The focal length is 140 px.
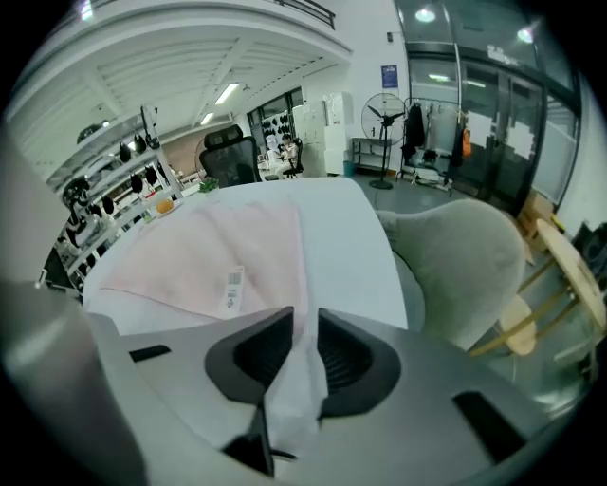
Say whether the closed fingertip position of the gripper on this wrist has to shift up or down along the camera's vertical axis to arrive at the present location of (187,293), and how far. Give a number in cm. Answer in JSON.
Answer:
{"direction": "down", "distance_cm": 2.3}

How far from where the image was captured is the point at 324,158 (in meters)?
2.880

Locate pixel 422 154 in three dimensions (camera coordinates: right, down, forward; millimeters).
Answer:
(2131, -1553, 1925)

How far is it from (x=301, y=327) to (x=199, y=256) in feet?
0.617

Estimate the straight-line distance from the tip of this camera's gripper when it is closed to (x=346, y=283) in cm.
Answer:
7.1

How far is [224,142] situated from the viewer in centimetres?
100.5

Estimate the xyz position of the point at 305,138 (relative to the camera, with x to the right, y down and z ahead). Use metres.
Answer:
(0.031, -2.377, 2.937)

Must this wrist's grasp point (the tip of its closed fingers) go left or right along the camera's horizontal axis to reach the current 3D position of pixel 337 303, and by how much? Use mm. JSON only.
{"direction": "right", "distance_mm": 40}

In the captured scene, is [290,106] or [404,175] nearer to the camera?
[404,175]

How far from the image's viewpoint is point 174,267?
188 mm

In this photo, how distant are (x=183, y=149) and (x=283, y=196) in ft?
21.069

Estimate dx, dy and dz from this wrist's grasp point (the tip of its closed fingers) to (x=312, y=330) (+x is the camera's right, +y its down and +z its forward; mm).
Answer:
(15, 35, 19)

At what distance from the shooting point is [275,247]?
0.693 ft

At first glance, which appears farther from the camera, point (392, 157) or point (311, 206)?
point (392, 157)

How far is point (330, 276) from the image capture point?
162 millimetres

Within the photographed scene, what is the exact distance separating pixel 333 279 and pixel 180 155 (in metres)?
6.661

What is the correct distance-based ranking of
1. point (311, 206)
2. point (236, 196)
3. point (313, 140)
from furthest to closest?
point (313, 140) → point (236, 196) → point (311, 206)

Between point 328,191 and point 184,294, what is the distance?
14.26 inches

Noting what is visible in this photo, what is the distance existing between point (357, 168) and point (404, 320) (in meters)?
3.291

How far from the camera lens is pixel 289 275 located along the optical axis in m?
0.171

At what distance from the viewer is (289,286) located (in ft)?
0.523

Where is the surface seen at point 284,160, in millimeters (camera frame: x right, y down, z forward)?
(-489, -1894, 3163)

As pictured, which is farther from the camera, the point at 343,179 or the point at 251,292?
the point at 343,179

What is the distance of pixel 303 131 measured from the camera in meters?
2.872

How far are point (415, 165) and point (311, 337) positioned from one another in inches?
128.18

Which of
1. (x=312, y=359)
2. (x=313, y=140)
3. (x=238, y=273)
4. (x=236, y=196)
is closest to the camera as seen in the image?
(x=312, y=359)

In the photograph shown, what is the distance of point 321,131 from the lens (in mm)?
2617
